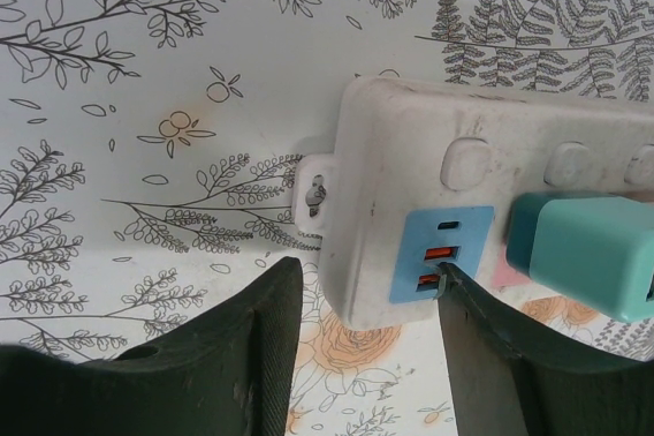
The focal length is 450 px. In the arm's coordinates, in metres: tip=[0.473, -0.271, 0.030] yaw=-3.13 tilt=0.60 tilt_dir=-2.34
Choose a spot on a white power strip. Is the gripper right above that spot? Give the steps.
White power strip: at (418, 144)
Spot straight below the gripper: (367, 268)
Gap right in the picture: about 0.010 m
Gap up in the picture: about 0.045 m
Picture right, in the arm's axes = (cos(yaw), sin(yaw)) = (cos(-3.13), sin(-3.13)) = (-1.000, -0.012)
Picture up, in the arm's axes = (-sin(yaw), cos(yaw)) = (0.012, -1.000)
Move = gap right * picture right + gap up * picture up = 0.010 * (-1.000, -0.012) + 0.045 * (0.012, -1.000) = (-0.009, -0.045) m
Goal = tip + move = (0.473, -0.271) + (-0.009, -0.045) = (0.464, -0.316) m
Distance to move = sqrt((-0.009)^2 + (-0.045)^2) = 0.046 m
Lined up (within 0.02 m)? 0.046 >= 0.02, so no
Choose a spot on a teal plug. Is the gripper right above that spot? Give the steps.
Teal plug: at (633, 260)
Spot straight below the gripper: (367, 268)
Gap right in the picture: about 0.048 m
Gap up in the picture: about 0.021 m
Picture right, in the arm's axes = (cos(yaw), sin(yaw)) = (cos(-3.13), sin(-3.13)) = (-1.000, -0.012)
Picture up, in the arm's axes = (-sin(yaw), cos(yaw)) = (0.012, -1.000)
Move = gap right * picture right + gap up * picture up = 0.048 * (-1.000, -0.012) + 0.021 * (0.012, -1.000) = (-0.048, -0.022) m
Goal = tip + move = (0.473, -0.271) + (-0.048, -0.022) = (0.425, -0.293) m
Distance to move = sqrt((-0.048)^2 + (-0.022)^2) = 0.053 m
Lined up (within 0.02 m)? 0.053 >= 0.02, so no
